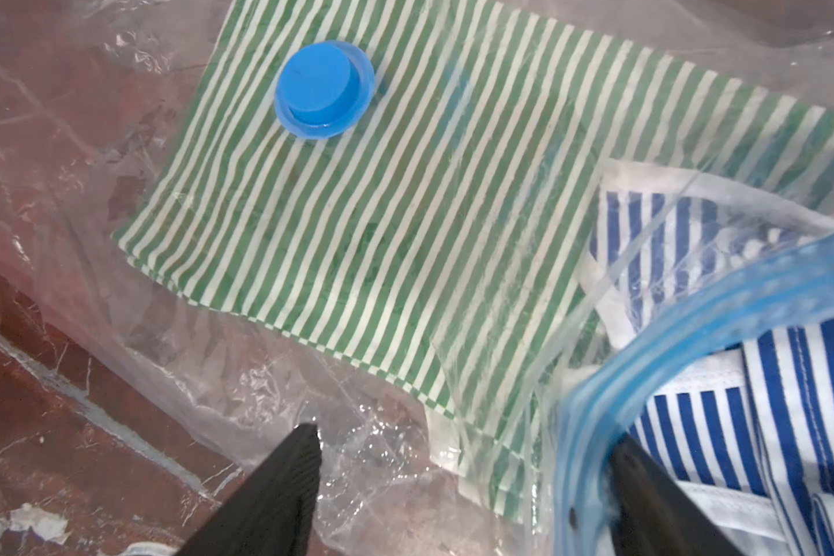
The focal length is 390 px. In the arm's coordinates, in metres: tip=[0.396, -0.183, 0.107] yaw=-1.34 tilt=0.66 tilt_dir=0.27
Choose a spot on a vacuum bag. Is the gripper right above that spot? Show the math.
Vacuum bag: at (53, 121)
Going straight down, the gripper lands at: (461, 373)
Gap right in the picture ≈ -0.231 m
Gap up in the picture ≈ 0.126 m
Picture right, in the arm's axes = (cos(yaw), sin(yaw)) = (cos(-1.34), sin(-1.34)) = (0.229, -0.973)
Picture up, in the arm's axes = (-sin(yaw), cos(yaw)) = (0.973, 0.229)
Move = gap right × picture right + gap up × picture up = -0.231 × (0.229, -0.973) + 0.126 × (0.973, 0.229) = (0.070, 0.254) m
Target = tip + move = (0.396, -0.183) + (0.070, 0.254) = (0.466, 0.071) m
Distance to move = √(0.070² + 0.254²) = 0.263 m
Lined up (within 0.02 m)? 0.263 ≥ 0.02, so no
